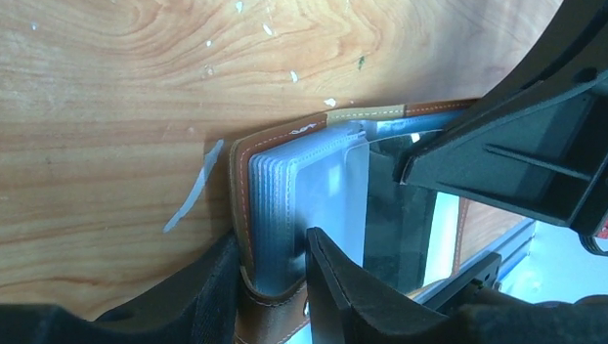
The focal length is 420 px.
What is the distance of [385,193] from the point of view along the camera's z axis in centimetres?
19.4

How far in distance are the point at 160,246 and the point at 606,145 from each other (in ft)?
0.61

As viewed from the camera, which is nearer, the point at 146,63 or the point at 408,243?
the point at 146,63

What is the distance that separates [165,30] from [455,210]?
182 mm

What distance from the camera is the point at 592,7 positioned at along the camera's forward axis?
19.6 centimetres

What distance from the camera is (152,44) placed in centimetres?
11.0

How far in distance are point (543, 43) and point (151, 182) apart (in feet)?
0.61

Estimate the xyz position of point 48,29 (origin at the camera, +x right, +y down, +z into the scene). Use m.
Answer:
(-0.057, -0.032, 0.090)

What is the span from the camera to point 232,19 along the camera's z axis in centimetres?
12.8

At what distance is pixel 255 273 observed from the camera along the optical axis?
140 mm

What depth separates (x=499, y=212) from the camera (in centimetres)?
43.9

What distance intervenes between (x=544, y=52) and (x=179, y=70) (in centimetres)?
16.8

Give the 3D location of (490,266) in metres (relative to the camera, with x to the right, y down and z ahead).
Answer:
(0.185, 0.095, 0.433)

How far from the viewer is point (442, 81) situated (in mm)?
257

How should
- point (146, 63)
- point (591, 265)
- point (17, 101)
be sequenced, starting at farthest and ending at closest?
point (591, 265) → point (146, 63) → point (17, 101)

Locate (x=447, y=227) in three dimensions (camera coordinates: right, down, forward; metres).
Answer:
(0.078, 0.030, 0.236)

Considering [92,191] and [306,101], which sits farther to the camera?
[306,101]

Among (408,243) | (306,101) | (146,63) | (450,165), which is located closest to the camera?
(146,63)

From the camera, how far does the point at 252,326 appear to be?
145 millimetres

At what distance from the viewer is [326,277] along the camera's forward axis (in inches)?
3.92

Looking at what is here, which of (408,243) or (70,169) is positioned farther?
(408,243)

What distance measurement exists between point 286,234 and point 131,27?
0.08 m

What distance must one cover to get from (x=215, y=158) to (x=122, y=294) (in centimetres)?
5.0
